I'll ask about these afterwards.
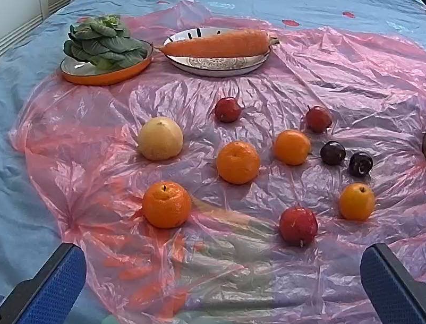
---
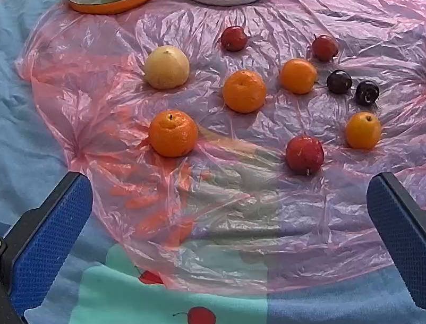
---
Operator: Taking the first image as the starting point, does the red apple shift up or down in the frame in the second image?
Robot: Up
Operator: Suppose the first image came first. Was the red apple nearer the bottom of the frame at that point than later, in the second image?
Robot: Yes
